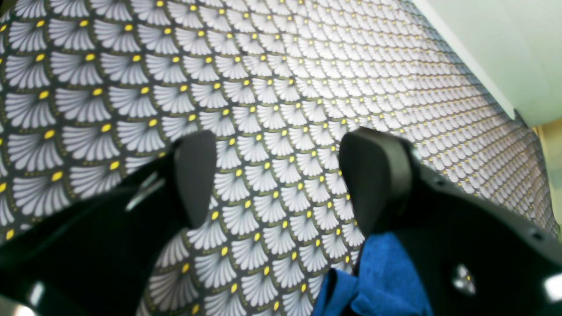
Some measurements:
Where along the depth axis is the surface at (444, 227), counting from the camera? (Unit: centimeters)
I'd estimate 6.7 centimeters.

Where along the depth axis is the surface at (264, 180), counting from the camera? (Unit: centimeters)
I'd estimate 21.2 centimeters.

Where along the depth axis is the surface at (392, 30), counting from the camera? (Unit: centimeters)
I'd estimate 41.2 centimeters.

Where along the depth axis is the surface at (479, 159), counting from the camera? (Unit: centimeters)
I'd estimate 44.2 centimeters.

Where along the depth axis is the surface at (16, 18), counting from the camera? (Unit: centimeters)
I'd estimate 16.0 centimeters.

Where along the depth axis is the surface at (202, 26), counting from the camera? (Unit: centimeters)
I'd estimate 22.9 centimeters.

